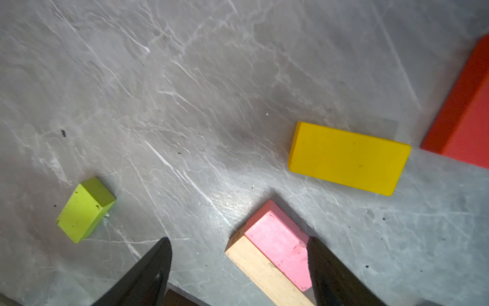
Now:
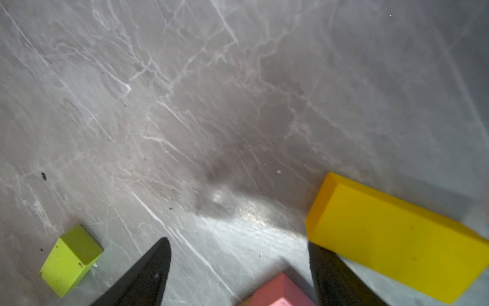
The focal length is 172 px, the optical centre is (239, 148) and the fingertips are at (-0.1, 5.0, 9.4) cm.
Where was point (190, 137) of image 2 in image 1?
[198, 89]
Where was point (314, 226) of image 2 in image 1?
[291, 157]
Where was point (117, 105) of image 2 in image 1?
[136, 65]
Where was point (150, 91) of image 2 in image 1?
[166, 52]
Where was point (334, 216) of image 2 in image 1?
[303, 147]
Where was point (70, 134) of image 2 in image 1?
[92, 93]
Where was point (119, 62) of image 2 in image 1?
[141, 28]
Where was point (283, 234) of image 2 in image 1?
[270, 166]
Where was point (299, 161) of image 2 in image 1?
[282, 104]
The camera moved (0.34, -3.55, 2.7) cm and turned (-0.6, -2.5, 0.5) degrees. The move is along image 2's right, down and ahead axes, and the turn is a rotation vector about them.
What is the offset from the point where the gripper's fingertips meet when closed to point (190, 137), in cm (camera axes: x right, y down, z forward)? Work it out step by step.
Match in image 1: (198, 89)
Lens distortion: small, but non-square pixels can throw off triangulation
Estimated depth ~ 10.1 cm
Right of the camera = (x - centre x) * depth / focal length = (190 - 239) * 10.1 / 172 = -2.9 cm
Down from the camera = (y - centre y) * depth / focal length = (137 - 148) * 10.1 / 172 = -0.6 cm
Offset = (right, down, depth) - fingertips = (-2.9, -0.6, 10.1) - (-0.1, 5.0, 9.4) = (-2.8, -5.6, 0.7) cm
Between the fingers? no
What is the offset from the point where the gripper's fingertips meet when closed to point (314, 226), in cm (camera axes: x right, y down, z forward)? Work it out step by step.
Match in image 1: (291, 157)
Lens distortion: small
Without the rotation = (291, 157) rotated by (0.6, 2.5, -0.5) degrees = (299, 155)
Parallax in y = 155 - 226 = -71 px
Pixels from centre = 155 - 148 = 7 px
Depth = (focal length * move down - pixels from centre * move ahead) / parallax = (172 * (-3.55) - 7 * 2.7) / (-71) = (-610.6 - 18.9) / (-71) = -629.5 / (-71) = 8.9 cm
Right of the camera ~ 3.9 cm
Down from the camera ~ 3.8 cm
Offset = (right, down, depth) - fingertips = (3.9, 3.8, 8.9) - (-0.1, 5.0, 9.4) = (4.0, -1.2, -0.5) cm
Between the fingers? maybe
